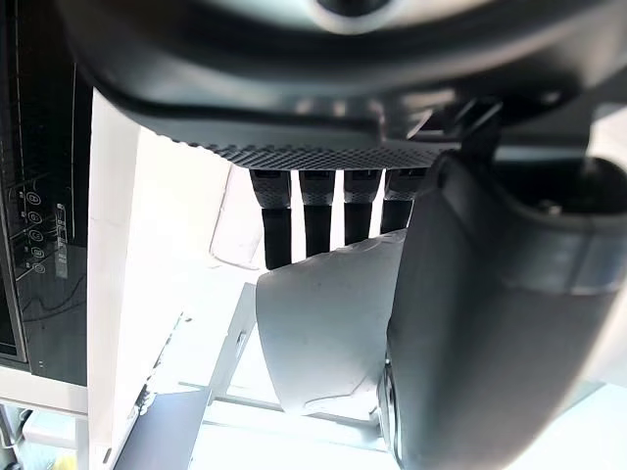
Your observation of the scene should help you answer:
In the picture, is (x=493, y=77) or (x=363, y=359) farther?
(x=363, y=359)

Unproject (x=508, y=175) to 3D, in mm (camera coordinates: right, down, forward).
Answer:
(28, -11, 44)

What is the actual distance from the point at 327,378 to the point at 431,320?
5.1 cm

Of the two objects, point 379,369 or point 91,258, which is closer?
point 379,369

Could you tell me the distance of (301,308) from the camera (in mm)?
96

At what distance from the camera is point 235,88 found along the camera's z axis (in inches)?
1.84

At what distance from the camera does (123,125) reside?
0.237 metres

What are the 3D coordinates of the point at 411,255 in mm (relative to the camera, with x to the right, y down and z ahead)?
(18, 1, 62)

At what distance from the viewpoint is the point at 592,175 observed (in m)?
0.042

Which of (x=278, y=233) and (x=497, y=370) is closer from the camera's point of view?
(x=497, y=370)

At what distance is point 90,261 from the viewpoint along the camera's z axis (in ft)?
0.964

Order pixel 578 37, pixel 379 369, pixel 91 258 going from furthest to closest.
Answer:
1. pixel 91 258
2. pixel 379 369
3. pixel 578 37

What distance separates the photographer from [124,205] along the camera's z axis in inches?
10.63

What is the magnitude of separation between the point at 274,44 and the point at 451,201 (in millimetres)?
36

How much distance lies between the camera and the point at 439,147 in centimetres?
5.8

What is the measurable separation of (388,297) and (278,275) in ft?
0.134

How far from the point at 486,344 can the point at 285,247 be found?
0.377 ft

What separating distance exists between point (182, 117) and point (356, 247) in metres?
0.072

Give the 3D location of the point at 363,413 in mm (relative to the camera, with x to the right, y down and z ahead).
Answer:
(13, 58, 103)

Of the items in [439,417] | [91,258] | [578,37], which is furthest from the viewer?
[91,258]

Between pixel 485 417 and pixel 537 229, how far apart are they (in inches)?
1.41

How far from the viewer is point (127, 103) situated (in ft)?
0.170

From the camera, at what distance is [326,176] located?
0.395 ft
